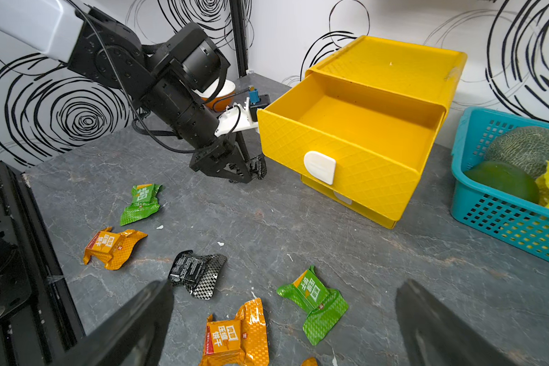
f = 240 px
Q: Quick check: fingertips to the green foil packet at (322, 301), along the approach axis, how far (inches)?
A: 5.3 in
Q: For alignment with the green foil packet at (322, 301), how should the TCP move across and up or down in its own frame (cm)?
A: right 4.9 cm, then down 20.6 cm
